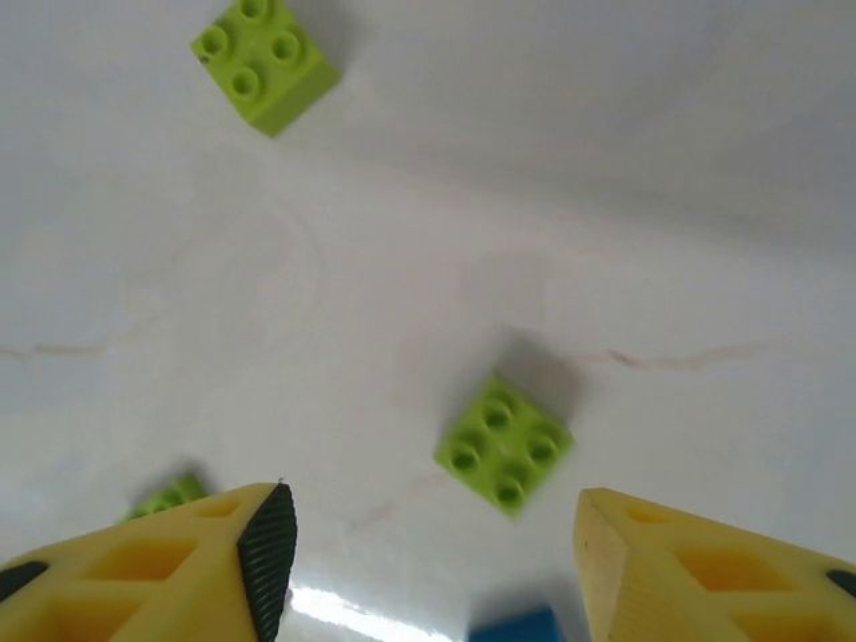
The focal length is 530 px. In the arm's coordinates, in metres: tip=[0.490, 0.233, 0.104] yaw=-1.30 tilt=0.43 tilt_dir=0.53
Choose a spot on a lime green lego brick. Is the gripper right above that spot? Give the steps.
Lime green lego brick: pixel (503, 447)
Going straight down, the gripper lands at: (458, 420)
Offset right in the picture ≈ 0.013 m
Offset up in the picture ≈ -0.008 m
Picture right, in the arm's axes = (cos(yaw), sin(yaw)) = (cos(-1.30), sin(-1.30)) = (0.267, -0.964)
Picture up, in the arm's axes = (-sin(yaw), cos(yaw)) = (0.964, 0.267)
Move = offset right × picture right + offset up × picture up = 0.013 × (0.267, -0.964) + (-0.008) × (0.964, 0.267) = (-0.004, -0.015) m
Target = tip + move = (0.490, 0.233) + (-0.004, -0.015) = (0.486, 0.218) m
Distance to move = √((-0.004)² + (-0.015)²) = 0.016 m
Lined up (within 0.02 m)? 0.016 < 0.02, so yes
